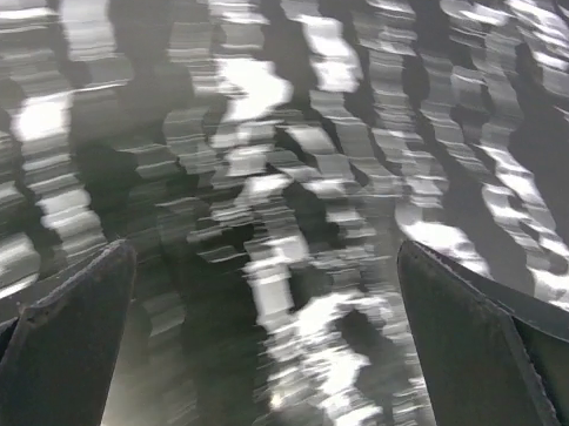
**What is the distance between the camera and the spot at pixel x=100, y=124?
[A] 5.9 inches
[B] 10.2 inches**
B

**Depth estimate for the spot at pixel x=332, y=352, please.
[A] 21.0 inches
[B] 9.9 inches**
B

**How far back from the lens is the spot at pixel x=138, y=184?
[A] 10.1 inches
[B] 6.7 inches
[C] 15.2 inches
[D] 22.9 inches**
A

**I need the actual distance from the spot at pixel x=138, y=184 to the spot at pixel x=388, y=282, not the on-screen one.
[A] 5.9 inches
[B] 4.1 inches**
A

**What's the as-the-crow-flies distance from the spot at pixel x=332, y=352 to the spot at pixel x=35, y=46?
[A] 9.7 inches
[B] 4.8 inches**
A

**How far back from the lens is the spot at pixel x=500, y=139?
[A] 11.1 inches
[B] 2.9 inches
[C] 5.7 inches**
A

